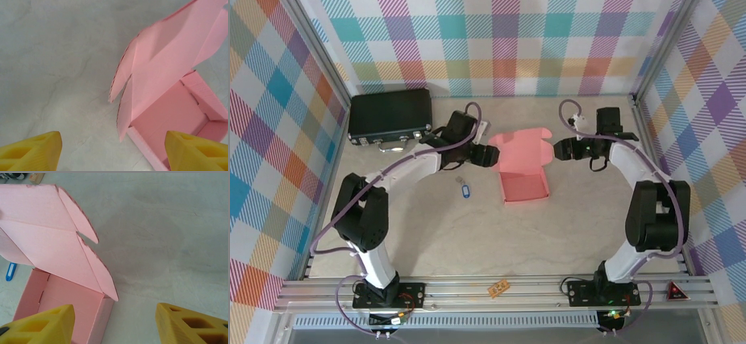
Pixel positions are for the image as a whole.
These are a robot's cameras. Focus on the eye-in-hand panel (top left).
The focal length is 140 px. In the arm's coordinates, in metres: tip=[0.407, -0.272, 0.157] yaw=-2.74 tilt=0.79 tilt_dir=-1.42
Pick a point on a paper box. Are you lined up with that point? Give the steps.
Paper box: pixel (171, 107)
Going straight down, the gripper lands at: (91, 133)
Gap right in the image ≈ 0.142 m
Gap up in the image ≈ 0.044 m
Image right, in the arm's axes = (cos(yaw), sin(yaw)) = (cos(-2.74), sin(-2.74)) = (-0.920, -0.391)
Image up, in the arm's axes = (-sin(yaw), cos(yaw)) = (0.391, -0.920)
Move = gap right × image right + gap up × image up = 0.142 × (-0.920, -0.391) + 0.044 × (0.391, -0.920) = (-0.113, -0.096) m
New position = tip + move = (0.407, -0.272) + (-0.113, -0.096) = (0.294, -0.368) m
Length of the move = √((-0.113)² + (-0.096)²) = 0.148 m
Lined up (within 0.02 m)? 0.148 ≥ 0.02, so no
